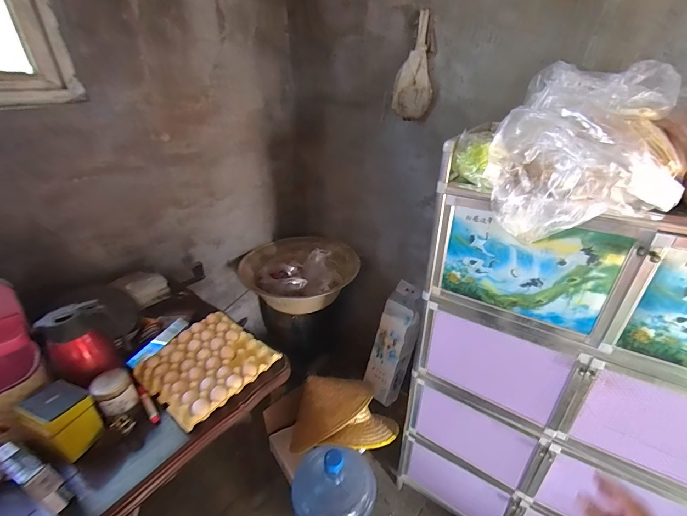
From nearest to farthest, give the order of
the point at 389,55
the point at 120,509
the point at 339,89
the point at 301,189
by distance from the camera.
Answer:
the point at 120,509
the point at 389,55
the point at 339,89
the point at 301,189

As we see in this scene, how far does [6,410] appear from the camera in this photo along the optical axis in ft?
2.415

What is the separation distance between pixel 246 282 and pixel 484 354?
3.853ft

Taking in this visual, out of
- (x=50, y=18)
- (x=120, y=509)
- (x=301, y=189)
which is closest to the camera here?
(x=120, y=509)

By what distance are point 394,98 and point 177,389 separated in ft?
3.945

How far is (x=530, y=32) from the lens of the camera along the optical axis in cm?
100.9

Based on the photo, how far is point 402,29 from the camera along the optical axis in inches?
47.91

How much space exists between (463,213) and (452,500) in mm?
1109

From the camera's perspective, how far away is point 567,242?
2.126 ft

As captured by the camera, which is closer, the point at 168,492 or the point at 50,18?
the point at 50,18

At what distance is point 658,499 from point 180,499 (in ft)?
5.750

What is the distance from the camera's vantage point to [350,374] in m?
1.913

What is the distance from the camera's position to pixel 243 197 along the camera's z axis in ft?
5.240

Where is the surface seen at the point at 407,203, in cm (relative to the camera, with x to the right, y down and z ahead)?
(30.1, -25.7, 153.2)

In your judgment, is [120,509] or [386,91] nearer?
[120,509]

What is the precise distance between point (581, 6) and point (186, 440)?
154.1cm

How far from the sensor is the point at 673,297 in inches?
23.29

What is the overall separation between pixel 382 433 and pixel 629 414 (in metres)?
0.798

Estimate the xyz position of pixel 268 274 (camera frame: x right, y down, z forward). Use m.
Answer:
(-0.387, 0.084, 1.678)

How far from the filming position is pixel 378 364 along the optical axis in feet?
5.568

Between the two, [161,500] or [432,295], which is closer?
[432,295]

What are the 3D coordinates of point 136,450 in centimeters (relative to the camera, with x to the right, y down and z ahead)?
(-50.1, 46.5, 78.6)

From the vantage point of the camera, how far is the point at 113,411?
80.2 cm
